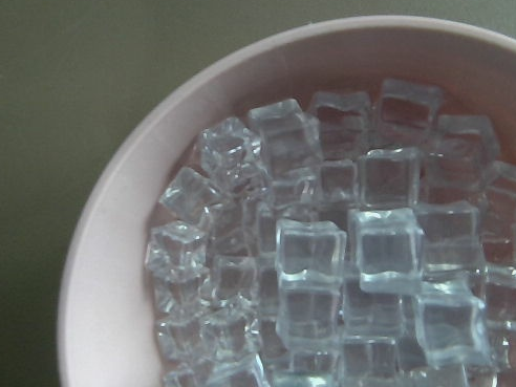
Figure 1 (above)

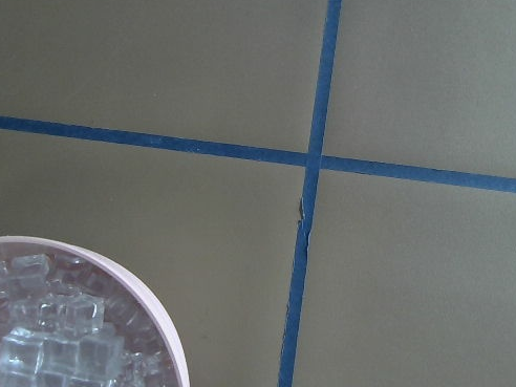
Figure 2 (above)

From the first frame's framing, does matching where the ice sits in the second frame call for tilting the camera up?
Yes
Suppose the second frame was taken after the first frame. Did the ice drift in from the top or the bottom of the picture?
The top
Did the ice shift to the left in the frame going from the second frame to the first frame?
No
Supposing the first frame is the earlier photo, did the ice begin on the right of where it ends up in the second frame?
Yes
